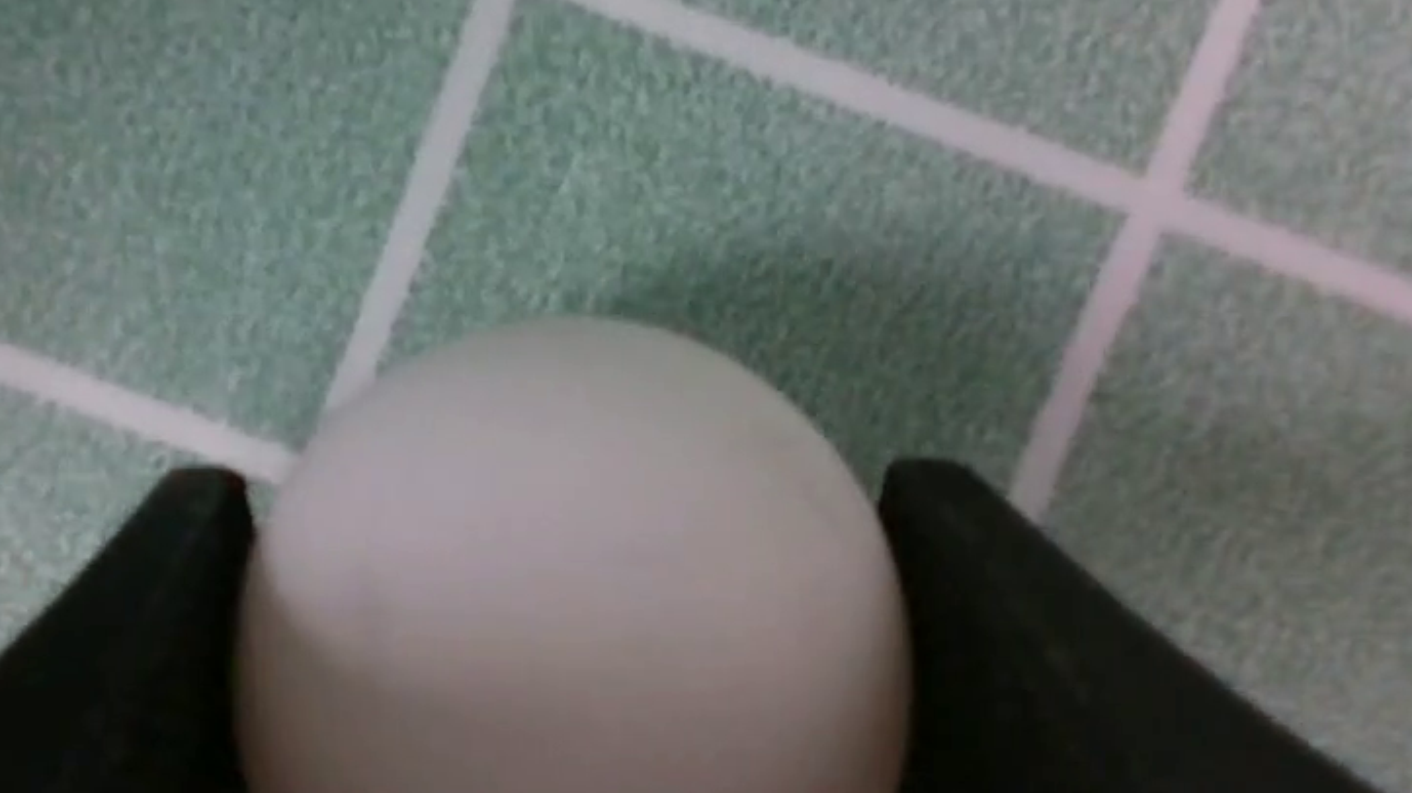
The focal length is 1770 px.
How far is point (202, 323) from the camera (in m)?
0.123
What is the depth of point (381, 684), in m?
0.091
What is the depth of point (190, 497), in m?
0.109
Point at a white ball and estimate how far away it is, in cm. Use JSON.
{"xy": [573, 624], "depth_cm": 9.0}
